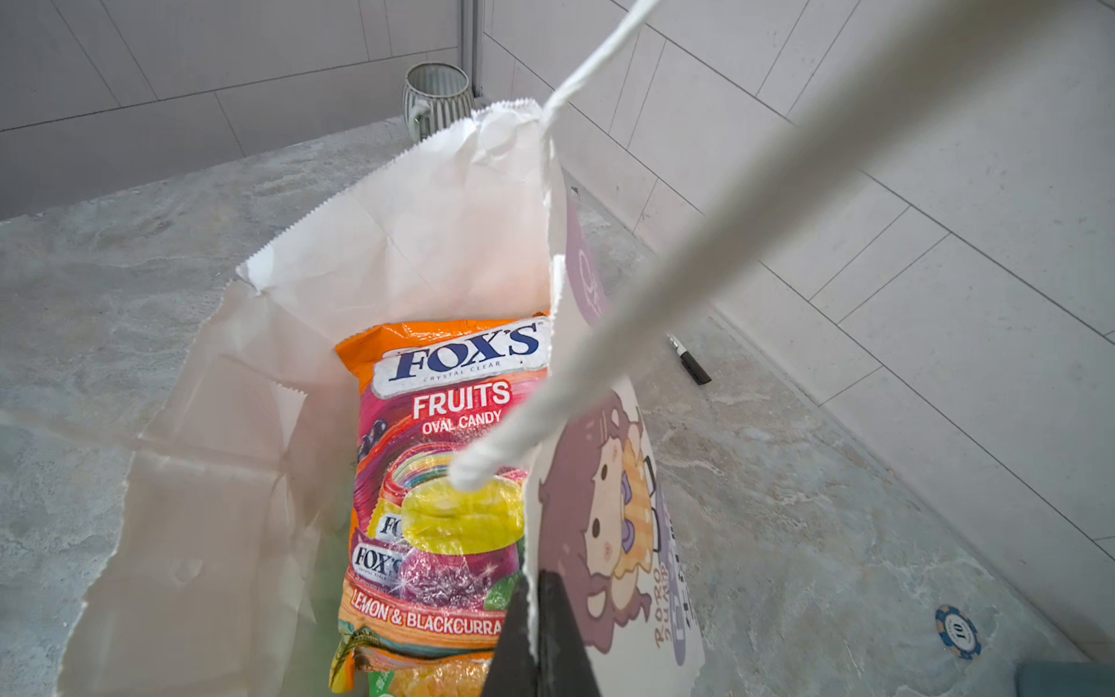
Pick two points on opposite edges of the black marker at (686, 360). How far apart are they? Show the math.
Real size: about 6.5 cm
Edge pixels: (668, 338), (705, 383)
Size in pixels = sqrt((705 - 668)^2 + (383 - 338)^2) = 58 px
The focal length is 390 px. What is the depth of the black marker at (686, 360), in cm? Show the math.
Distance from the camera = focal length * real size / size in pixels = 390 * 6.5 / 58 = 43.7 cm
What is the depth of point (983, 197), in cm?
31.4
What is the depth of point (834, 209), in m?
0.392
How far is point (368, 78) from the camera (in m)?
0.606
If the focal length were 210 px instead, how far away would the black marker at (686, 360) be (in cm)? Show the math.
Distance from the camera = focal length * real size / size in pixels = 210 * 6.5 / 58 = 23.5 cm
